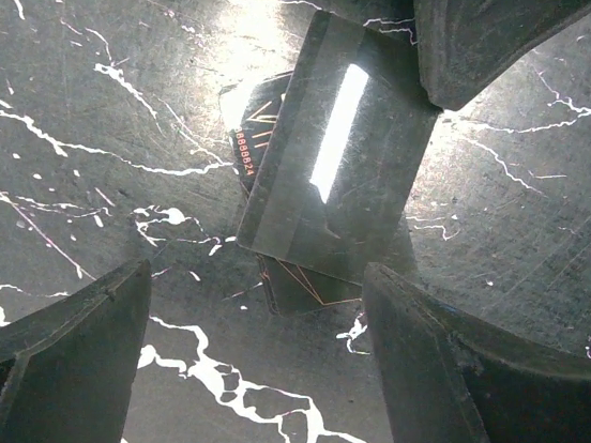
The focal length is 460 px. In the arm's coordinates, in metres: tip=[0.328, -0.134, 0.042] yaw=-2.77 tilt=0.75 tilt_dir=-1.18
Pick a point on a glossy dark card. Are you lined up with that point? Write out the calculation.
Glossy dark card: pixel (355, 121)
Going straight down, the gripper lands at: (255, 257)
Gap right in the picture ≈ 0.035 m
Gap up in the picture ≈ 0.050 m
Picture right, in the arm's axes = (cos(yaw), sin(yaw)) = (cos(-2.77), sin(-2.77)) = (-0.932, -0.363)
Picture up, in the arm's axes = (-sin(yaw), cos(yaw)) = (0.363, -0.932)
Move = gap right × picture right + gap up × picture up = 0.035 × (-0.932, -0.363) + 0.050 × (0.363, -0.932) = (-0.014, -0.059) m
New position = tip + move = (0.328, -0.134) + (-0.014, -0.059) = (0.314, -0.193) m
Length of the move = √((-0.014)² + (-0.059)²) = 0.061 m
Lined up (within 0.02 m)? 0.061 ≥ 0.02, so no
